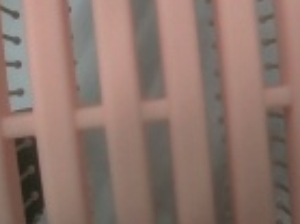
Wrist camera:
From the lens, the point at (195, 84) is about 2.7 inches away.
Seen from the camera, the point at (188, 212) lies at a depth of 2.5 inches.
The camera's distance to the point at (240, 190) comes out to 2.6 inches.
The point at (59, 173) is at a depth of 2.4 inches.
Looking through the camera, the point at (137, 121) is about 2.5 inches away.
From the look of it, the point at (70, 149) is 2.4 inches from the camera.
The point at (68, 167) sits 2.4 inches from the camera.
